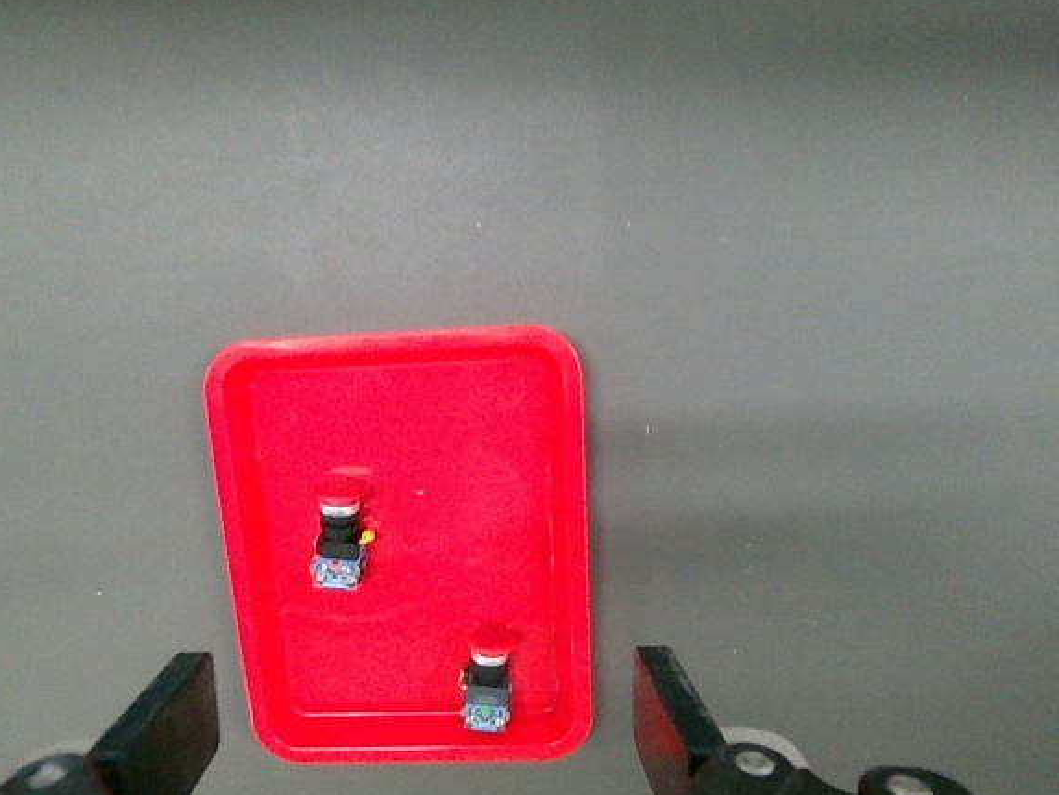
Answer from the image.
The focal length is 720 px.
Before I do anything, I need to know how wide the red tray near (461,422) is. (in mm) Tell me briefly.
Somewhere near 267 mm.

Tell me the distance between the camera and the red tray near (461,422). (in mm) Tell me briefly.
527 mm or so.

